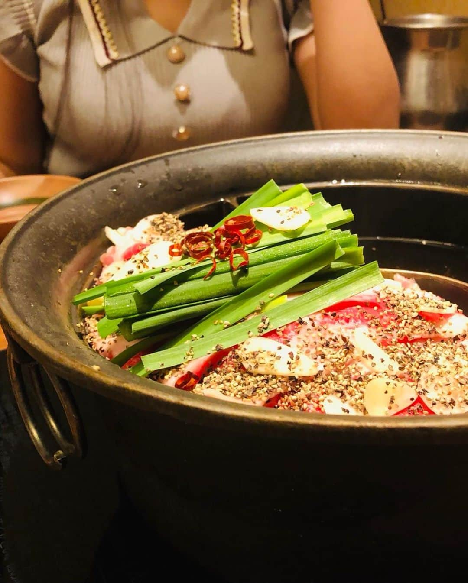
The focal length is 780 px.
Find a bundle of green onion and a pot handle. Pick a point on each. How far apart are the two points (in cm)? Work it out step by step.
Bundle of green onion: pixel (236, 289), depth ≈ 25.6 cm
Pot handle: pixel (34, 382), depth ≈ 23.7 cm
Gap across the image ≈ 6.7 cm
Depth gap = 25.6 − 23.7 = 1.9 cm
Straight-line distance = √(gap across the image² + depth gap²) = √(6.7² + 1.9²) = 7.0 cm
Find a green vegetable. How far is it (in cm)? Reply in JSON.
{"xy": [275, 317], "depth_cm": 24.8}
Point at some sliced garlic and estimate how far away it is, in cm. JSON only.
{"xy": [274, 358], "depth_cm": 23.2}
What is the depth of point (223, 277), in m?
0.255
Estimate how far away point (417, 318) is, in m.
0.256
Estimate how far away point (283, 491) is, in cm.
20.8
